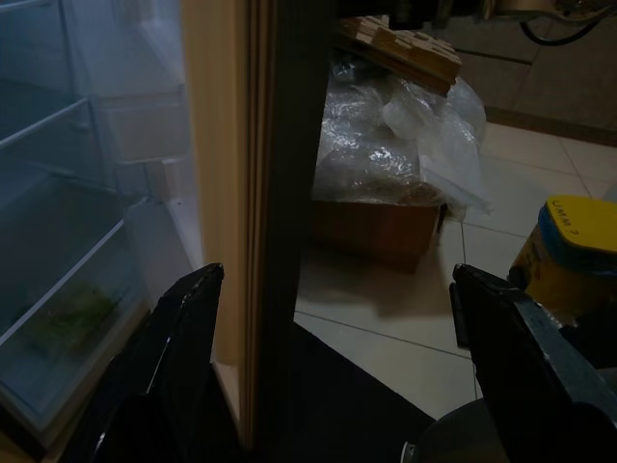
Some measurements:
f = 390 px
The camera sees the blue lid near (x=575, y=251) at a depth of 0.965 metres.
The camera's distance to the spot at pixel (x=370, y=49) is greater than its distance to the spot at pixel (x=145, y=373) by 0.888 metres.
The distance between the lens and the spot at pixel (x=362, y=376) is 0.908 metres.
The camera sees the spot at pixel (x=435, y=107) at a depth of 1.026 metres.
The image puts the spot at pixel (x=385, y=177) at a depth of 0.953 metres.
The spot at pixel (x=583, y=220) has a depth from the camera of 1.017 metres.
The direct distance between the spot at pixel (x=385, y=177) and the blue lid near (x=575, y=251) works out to 0.523 metres.
